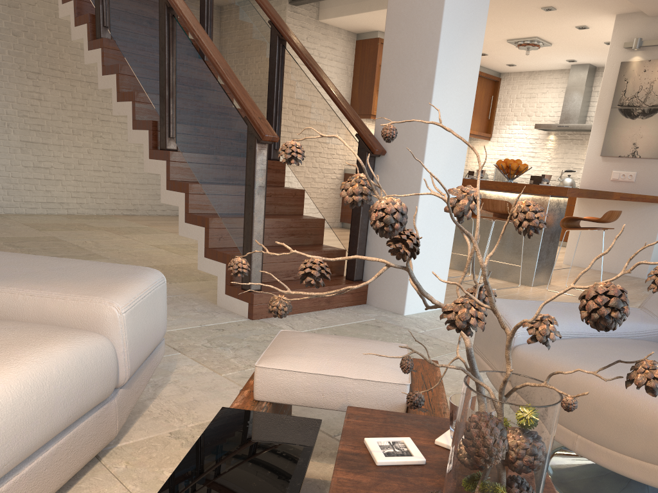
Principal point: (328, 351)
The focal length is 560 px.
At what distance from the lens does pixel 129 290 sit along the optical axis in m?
1.72

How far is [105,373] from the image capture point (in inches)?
61.2

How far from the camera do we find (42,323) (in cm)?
164

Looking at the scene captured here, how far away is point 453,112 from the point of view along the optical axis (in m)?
3.53

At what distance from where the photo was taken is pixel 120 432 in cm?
188

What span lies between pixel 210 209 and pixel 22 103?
482cm

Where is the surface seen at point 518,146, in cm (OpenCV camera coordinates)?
(343, -370, 1013)

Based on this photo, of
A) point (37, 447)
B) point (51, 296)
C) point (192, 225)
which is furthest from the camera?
point (192, 225)

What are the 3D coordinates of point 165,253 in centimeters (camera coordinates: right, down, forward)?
(-155, -92, 531)

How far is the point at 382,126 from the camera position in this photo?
12.0 feet

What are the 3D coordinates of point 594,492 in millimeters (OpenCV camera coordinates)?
(808, 433, 1707)

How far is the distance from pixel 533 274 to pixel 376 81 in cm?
447

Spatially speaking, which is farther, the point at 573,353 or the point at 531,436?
the point at 573,353

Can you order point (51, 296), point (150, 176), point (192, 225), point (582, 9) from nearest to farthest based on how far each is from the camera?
point (51, 296), point (192, 225), point (582, 9), point (150, 176)

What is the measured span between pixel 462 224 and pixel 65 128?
17.5 ft

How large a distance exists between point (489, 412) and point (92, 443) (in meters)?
1.29

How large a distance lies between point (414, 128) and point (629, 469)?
2663 mm

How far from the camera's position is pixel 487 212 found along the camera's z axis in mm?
5507

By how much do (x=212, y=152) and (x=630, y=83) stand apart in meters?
5.26

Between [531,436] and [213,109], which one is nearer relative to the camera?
[531,436]

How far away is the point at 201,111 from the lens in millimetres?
3476

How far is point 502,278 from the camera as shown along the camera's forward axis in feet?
18.0

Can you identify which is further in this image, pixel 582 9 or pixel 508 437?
pixel 582 9
